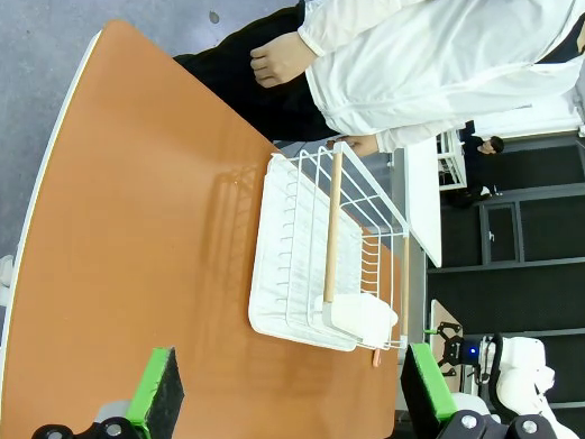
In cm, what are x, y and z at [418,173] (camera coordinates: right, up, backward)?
(50.6, 18.9, -158.6)

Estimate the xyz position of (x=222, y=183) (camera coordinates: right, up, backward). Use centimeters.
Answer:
(-10.4, 5.4, -60.3)

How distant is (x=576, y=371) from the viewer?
10.779ft

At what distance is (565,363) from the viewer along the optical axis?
3387mm

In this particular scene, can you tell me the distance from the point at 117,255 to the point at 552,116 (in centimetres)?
503.6

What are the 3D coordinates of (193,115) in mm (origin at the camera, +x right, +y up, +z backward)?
(-141, 151, -563)

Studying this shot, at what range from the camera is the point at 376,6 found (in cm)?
65.0

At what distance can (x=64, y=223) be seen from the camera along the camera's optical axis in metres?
0.371

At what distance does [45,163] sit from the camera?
36.2 cm

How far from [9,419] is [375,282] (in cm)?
92.3

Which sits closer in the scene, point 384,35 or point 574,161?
point 384,35

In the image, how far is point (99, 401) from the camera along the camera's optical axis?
14.51 inches

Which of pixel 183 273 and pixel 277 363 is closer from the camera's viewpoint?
pixel 183 273

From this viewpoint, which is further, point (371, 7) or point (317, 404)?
point (317, 404)

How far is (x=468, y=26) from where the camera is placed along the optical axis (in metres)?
0.660

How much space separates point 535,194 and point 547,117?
94.6 cm

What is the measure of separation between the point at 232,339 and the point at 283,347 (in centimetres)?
14.1

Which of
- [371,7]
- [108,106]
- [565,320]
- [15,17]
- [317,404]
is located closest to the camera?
[108,106]

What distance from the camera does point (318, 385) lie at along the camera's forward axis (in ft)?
2.538

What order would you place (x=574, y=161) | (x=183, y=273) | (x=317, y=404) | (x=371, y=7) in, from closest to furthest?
(x=183, y=273)
(x=371, y=7)
(x=317, y=404)
(x=574, y=161)

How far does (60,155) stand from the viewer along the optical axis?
0.373 metres

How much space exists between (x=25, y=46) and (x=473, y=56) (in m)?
1.365

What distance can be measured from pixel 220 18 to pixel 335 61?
1.630 meters
